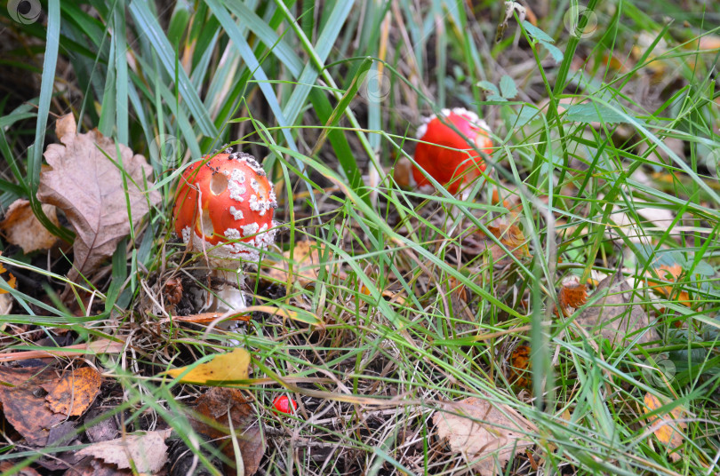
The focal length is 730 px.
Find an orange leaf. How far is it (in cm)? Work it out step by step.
Location: (666, 424)
Edges: (648, 393), (681, 458)
Apparent span = √((681 − 648)² + (458 − 393)²) = 73 px
Real span ≈ 4.0 cm
Distance from the camera = focal length × real span ÷ apparent span = 730 × 4.0 ÷ 73 = 40.0 cm
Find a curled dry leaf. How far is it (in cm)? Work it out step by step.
Location: (94, 190)
Edges: (71, 114), (108, 256)
Apparent span = √((108 − 71)² + (256 − 114)²) = 147 px
Real span ≈ 9.8 cm
Distance from the camera = focal length × real span ÷ apparent span = 730 × 9.8 ÷ 147 = 48.7 cm
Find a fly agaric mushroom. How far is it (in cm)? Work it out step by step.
Location: (226, 215)
Edges: (220, 154), (235, 309)
Apparent span = √((235 − 220)² + (309 − 154)²) = 156 px
Real span ≈ 9.5 cm
Distance from the camera = focal length × real span ÷ apparent span = 730 × 9.5 ÷ 156 = 44.5 cm
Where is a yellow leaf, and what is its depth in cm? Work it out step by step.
Location: (216, 369)
Edges: (164, 373), (249, 363)
Apparent span = √((249 − 164)² + (373 − 363)²) = 86 px
Real span ≈ 4.4 cm
Distance from the camera = focal length × real span ÷ apparent span = 730 × 4.4 ÷ 86 = 37.3 cm
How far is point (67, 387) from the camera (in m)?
0.416
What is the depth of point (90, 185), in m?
0.491
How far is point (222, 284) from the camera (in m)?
0.484
